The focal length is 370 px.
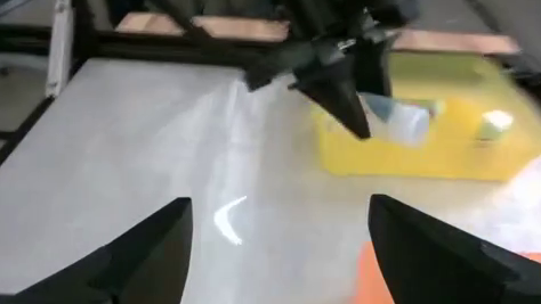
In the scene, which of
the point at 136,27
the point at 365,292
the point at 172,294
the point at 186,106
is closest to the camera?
the point at 172,294

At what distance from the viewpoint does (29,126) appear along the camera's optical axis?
0.489 metres

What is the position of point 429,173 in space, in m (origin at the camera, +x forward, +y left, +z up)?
(0.450, -0.189, -0.026)

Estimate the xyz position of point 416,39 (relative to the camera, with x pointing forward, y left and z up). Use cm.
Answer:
(71.1, -27.3, 21.3)

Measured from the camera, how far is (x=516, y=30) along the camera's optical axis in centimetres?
270.8

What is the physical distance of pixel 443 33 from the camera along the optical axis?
2.425 ft

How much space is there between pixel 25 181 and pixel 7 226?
2.50 inches

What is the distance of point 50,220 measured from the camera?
384mm

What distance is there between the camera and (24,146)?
1.519 ft

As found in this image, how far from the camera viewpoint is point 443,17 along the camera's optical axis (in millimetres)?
2833

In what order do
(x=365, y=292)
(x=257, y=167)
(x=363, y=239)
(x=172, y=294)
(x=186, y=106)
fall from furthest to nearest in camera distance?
1. (x=186, y=106)
2. (x=257, y=167)
3. (x=363, y=239)
4. (x=365, y=292)
5. (x=172, y=294)

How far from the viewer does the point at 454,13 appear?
113.91 inches

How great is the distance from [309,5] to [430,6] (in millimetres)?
3118

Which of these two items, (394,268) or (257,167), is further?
(257,167)

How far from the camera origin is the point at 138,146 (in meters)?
0.474

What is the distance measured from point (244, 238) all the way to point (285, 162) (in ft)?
0.404

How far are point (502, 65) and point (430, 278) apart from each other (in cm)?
66.4

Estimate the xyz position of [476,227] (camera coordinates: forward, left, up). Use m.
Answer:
(0.408, -0.221, -0.081)

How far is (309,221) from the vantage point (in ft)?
1.322

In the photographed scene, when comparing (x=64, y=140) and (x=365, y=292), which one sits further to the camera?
(x=64, y=140)

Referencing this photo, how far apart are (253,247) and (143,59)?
0.410 meters

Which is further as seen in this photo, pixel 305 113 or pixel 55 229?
pixel 305 113

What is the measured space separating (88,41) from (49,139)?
8.30 inches
